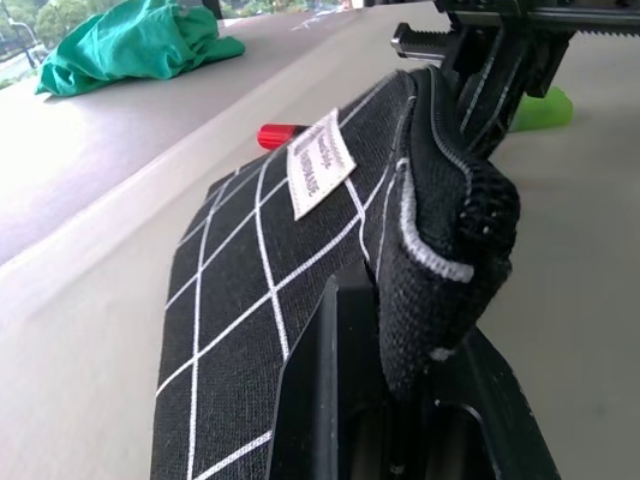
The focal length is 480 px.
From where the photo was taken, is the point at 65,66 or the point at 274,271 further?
the point at 65,66

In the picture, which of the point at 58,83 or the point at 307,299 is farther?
the point at 58,83

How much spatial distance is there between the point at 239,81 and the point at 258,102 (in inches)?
3.29

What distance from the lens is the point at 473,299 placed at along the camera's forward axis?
5.6cm

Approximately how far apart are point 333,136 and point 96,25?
1.567 ft

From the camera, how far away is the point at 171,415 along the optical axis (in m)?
0.133

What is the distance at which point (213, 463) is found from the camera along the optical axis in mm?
113

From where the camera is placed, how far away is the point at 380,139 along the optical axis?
133mm

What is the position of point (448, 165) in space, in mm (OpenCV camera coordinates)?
(18, -11, 67)

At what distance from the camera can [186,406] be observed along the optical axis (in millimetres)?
131

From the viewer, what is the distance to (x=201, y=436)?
0.397 feet

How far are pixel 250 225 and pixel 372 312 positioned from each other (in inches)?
3.93

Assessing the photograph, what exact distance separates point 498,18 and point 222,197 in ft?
0.411

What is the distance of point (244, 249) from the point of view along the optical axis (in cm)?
15.9

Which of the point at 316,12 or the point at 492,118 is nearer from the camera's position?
the point at 492,118

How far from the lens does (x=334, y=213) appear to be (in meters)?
0.135

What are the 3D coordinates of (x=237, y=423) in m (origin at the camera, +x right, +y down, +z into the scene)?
(-0.020, 0.045, 0.116)
